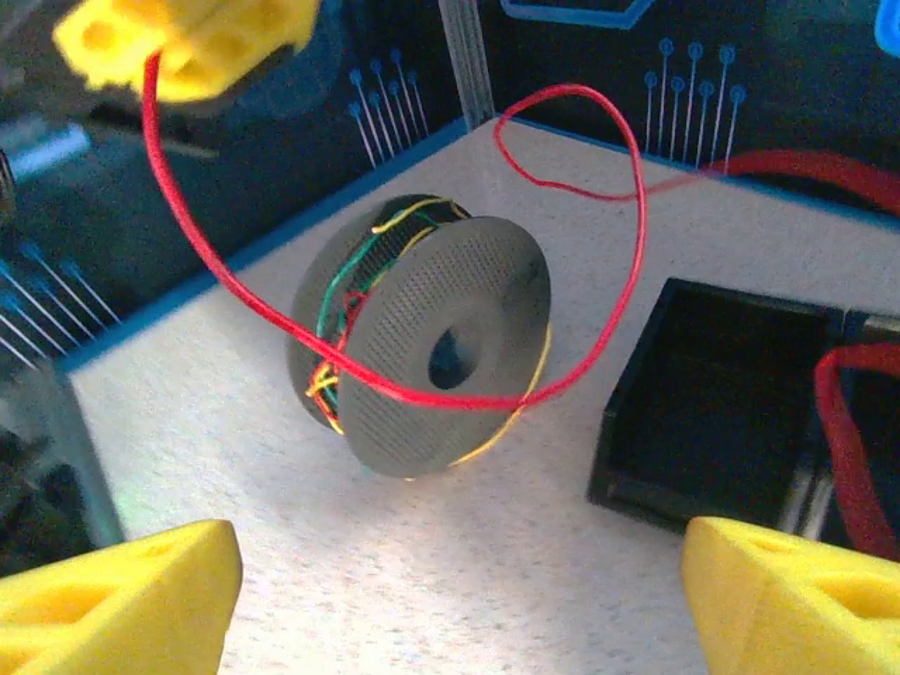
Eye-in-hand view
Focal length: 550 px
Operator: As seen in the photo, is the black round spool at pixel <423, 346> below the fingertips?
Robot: No.
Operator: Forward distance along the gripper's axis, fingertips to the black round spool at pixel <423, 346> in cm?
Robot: 25.6 cm.
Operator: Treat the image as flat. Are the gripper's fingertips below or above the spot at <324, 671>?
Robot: Above.
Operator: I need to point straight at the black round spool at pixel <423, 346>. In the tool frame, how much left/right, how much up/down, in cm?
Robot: Left 2.1 cm and down 9.0 cm.
